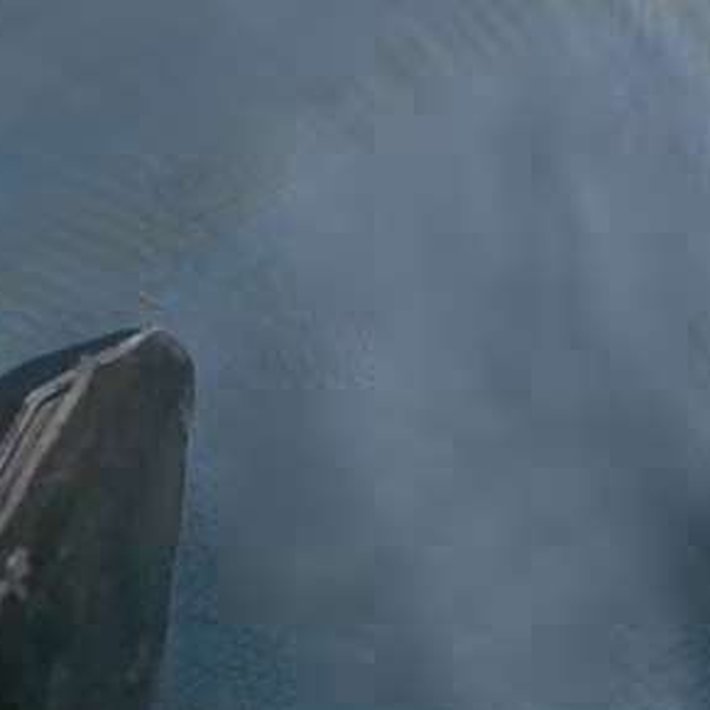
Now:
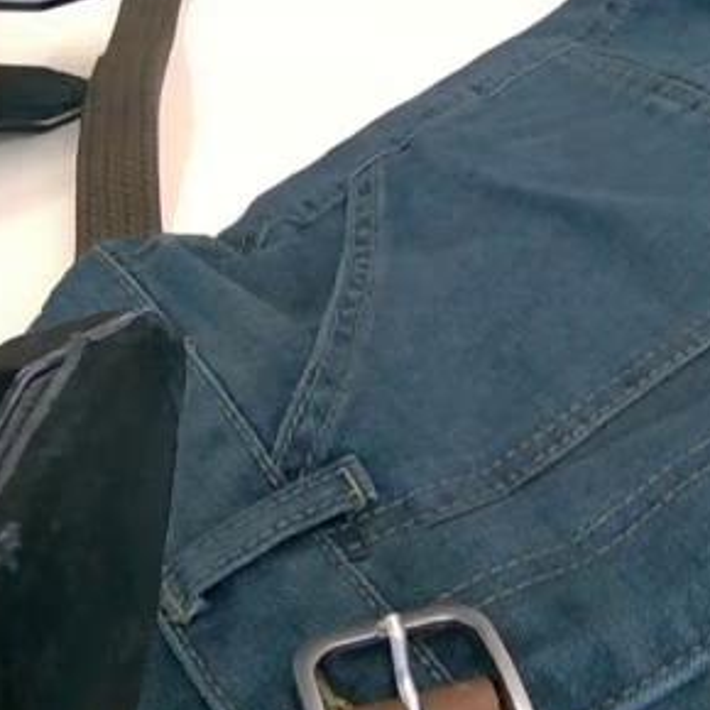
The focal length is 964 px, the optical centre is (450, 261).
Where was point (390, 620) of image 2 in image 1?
out of view
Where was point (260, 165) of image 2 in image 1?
out of view
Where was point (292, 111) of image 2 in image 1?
out of view
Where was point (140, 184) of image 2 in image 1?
out of view
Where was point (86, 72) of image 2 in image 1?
out of view
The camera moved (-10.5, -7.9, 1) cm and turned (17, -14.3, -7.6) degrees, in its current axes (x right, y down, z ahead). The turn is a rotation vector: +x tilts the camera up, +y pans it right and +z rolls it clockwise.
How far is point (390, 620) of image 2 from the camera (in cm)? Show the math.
Same point in image 1: out of view, so can't triangulate
Estimated depth ≈ 19.3 cm
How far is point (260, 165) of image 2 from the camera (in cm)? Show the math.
Same point in image 1: out of view, so can't triangulate
Estimated depth ≈ 36.9 cm
